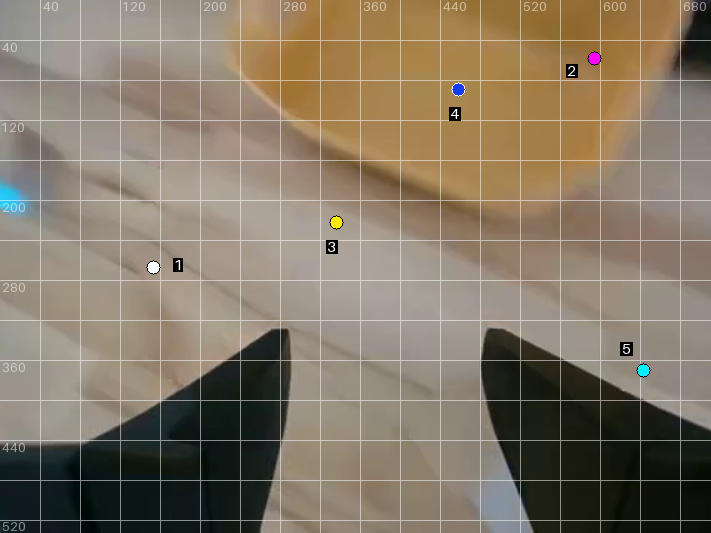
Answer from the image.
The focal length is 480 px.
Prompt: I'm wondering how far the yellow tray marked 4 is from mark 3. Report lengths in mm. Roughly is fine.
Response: Approximately 85 mm.

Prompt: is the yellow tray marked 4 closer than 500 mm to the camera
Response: yes

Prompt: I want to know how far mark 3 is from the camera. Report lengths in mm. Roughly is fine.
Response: Depth: 227 mm.

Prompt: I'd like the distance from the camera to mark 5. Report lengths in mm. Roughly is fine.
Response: Somewhere near 186 mm.

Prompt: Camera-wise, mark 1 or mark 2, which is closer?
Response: Mark 2 sits closer.

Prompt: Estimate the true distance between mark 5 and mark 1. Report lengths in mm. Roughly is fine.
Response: I'd say 223 mm.

